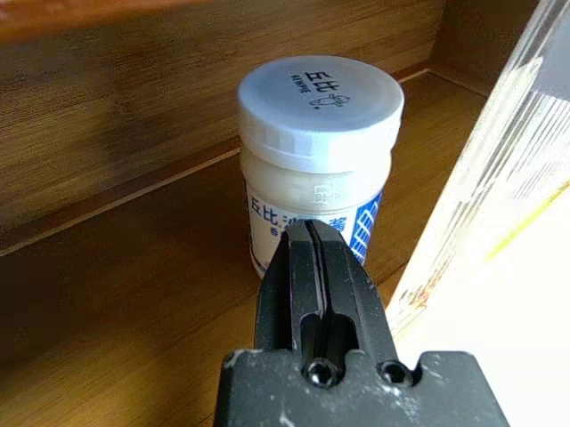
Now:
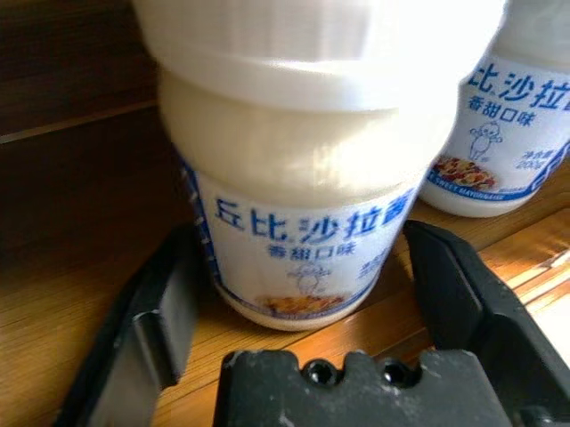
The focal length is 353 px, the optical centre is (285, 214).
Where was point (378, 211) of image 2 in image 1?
moved
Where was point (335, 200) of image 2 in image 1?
moved
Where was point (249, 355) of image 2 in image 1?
on the gripper
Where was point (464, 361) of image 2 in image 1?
on the gripper
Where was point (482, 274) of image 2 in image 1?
on the gripper
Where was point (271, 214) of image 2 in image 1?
moved
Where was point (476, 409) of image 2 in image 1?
on the gripper
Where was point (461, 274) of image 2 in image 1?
on the gripper
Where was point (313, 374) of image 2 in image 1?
on the gripper
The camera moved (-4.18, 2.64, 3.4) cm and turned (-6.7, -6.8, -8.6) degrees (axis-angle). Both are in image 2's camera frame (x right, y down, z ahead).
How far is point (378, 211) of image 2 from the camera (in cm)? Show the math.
Match in image 1: it moved, so can't triangulate
Depth by eye ~ 6.7 cm
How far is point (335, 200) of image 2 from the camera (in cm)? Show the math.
Match in image 1: it moved, so can't triangulate
Depth by eye ~ 6.0 cm
